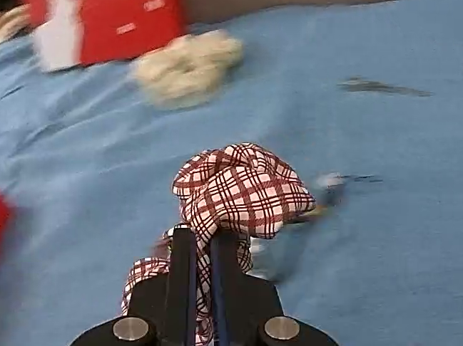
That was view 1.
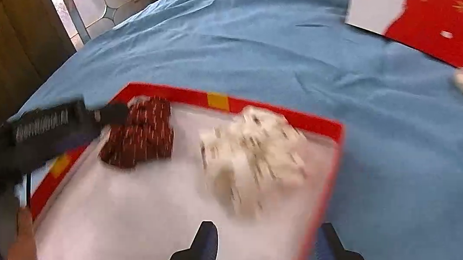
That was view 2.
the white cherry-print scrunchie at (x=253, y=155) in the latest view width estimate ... 8.3cm
